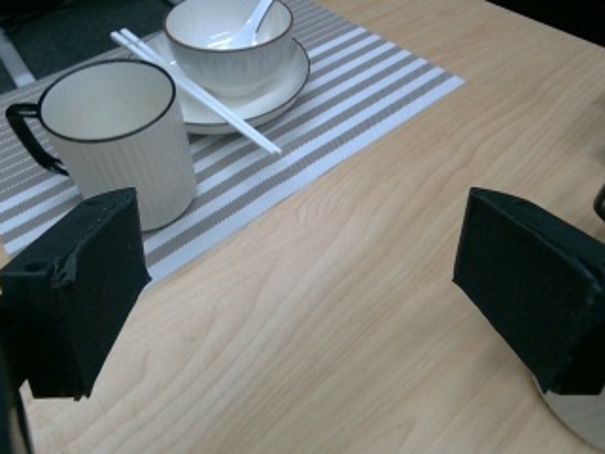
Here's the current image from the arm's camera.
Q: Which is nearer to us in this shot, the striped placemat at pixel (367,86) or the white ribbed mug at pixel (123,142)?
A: the white ribbed mug
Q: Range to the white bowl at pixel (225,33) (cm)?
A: approximately 39.9 cm
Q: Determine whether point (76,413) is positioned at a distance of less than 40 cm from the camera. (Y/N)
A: Y
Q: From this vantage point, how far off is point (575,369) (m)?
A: approximately 0.076 m
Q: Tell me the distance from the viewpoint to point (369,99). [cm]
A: approximately 41.5 cm
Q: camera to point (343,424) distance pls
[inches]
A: approximately 9.3 in
